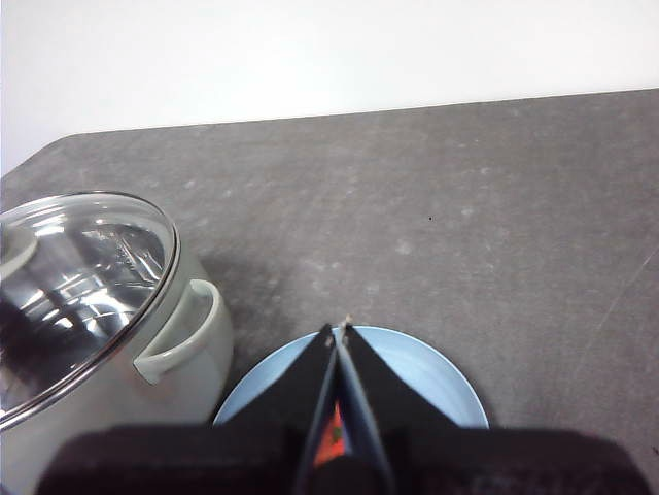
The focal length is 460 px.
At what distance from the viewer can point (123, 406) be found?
0.932 ft

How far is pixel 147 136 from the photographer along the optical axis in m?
0.877

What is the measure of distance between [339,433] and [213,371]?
4.21 inches

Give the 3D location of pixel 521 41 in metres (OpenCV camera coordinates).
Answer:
(0.254, -0.282, 0.645)

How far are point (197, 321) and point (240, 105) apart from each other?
58.9 cm

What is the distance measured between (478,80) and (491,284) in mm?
394

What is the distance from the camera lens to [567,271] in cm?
42.3

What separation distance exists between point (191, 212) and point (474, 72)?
45.8 centimetres

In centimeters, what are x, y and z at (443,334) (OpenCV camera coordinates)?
(9.1, 7.6, 40.0)

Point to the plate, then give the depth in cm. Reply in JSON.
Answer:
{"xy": [432, 376], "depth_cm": 36.0}

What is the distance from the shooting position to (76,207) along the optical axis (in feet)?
1.370

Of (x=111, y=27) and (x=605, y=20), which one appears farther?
(x=111, y=27)

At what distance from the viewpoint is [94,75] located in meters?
0.858

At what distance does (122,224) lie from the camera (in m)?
0.415

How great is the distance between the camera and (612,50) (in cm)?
62.4

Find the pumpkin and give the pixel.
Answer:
(332,444)

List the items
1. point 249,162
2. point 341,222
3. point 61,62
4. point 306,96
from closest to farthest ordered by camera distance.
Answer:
point 341,222 < point 249,162 < point 306,96 < point 61,62

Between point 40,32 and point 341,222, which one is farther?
point 40,32

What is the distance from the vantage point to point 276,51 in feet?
2.437
